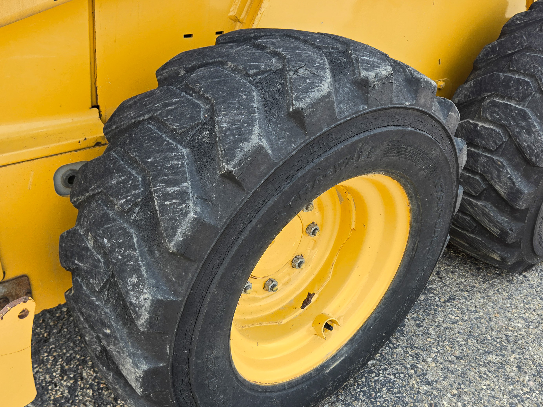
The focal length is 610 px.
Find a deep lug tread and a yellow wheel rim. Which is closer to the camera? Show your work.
Deep lug tread: at (172, 188), depth ≈ 81.5 cm
Yellow wheel rim: at (321, 280), depth ≈ 124.7 cm
Compare the depths: 81.5 < 124.7
Closer to the camera: deep lug tread
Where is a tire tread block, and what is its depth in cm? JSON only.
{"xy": [132, 267], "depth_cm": 82.2}
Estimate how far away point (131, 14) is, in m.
0.926
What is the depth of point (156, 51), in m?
0.983
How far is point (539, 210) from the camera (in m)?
1.369
